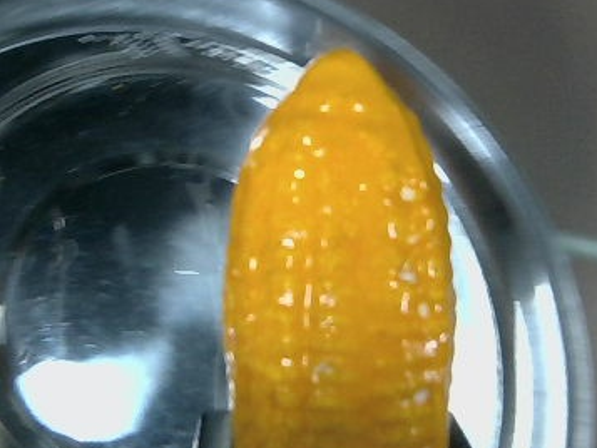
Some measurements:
<question>From where this photo was taken, how far away is the spot at (209, 407)? Answer in centimeters. Answer in a sentence.</question>
<answer>The camera sees the spot at (209, 407) at a depth of 26.9 centimetres.</answer>
<question>Hey, which is nearer the camera, the spot at (164, 15) or the spot at (479, 94)? Answer in a sentence.</question>
<answer>Checking the spot at (164, 15) against the spot at (479, 94), the one with less depth is the spot at (164, 15).</answer>
<question>Is the spot at (99, 44) or is the spot at (142, 179) the farther one from the camera? Answer in a sentence.</question>
<answer>Looking at the spot at (99, 44) and the spot at (142, 179), the one further back is the spot at (142, 179).</answer>
<question>What's the 3D distance the spot at (142, 179) to the spot at (99, 44)? Answer in centimeters. Answer in a sentence.</question>
<answer>In the real scene, the spot at (142, 179) and the spot at (99, 44) are separated by 6.2 centimetres, point to point.</answer>
<question>The spot at (94, 361) — depth? Answer in centimeters. Answer in a sentence.</question>
<answer>The photo places the spot at (94, 361) at a depth of 26.9 centimetres.</answer>
